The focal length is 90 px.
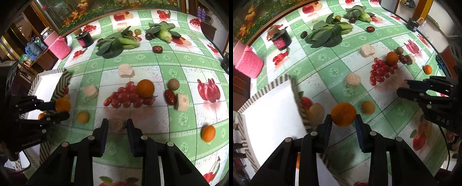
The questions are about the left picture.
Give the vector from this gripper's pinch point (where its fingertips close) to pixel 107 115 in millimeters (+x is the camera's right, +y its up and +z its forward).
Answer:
(-18, 5, 29)

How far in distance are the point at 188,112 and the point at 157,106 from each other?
6.3cm

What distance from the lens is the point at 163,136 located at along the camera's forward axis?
0.12 metres

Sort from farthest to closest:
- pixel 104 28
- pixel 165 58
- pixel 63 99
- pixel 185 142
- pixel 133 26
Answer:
pixel 104 28, pixel 133 26, pixel 165 58, pixel 63 99, pixel 185 142

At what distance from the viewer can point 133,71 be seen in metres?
0.17

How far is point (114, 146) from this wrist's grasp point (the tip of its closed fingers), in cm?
4.4

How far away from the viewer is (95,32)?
34.0cm

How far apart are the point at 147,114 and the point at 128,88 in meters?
0.06

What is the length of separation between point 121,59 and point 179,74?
145 mm

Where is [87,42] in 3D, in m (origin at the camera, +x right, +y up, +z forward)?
(-0.114, 0.220, 0.284)

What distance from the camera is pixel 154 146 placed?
0.06 metres

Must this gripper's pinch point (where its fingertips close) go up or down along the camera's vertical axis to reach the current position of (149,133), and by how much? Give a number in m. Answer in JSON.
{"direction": "down", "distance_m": 0.018}

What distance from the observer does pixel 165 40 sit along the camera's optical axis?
0.672 ft

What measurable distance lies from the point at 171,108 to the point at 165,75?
0.07 metres

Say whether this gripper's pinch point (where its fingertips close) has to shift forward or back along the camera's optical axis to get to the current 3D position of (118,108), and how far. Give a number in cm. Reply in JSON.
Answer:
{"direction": "forward", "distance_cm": 2.8}

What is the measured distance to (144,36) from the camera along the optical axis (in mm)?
219

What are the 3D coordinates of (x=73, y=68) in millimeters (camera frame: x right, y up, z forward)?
(-143, 100, 258)

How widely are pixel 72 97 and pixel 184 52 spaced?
328 mm

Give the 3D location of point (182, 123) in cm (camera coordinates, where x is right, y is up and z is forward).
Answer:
(11.0, -4.2, 11.4)

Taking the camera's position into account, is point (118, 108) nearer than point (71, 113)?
Yes

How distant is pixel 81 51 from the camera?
0.30 m

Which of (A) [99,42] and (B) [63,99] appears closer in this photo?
(B) [63,99]

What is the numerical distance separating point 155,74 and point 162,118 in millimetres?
89

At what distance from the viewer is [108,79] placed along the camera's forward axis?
191 millimetres

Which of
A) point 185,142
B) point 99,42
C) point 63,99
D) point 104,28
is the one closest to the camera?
point 185,142

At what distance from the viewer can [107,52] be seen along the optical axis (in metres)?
0.23

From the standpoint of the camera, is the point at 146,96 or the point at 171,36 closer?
the point at 146,96
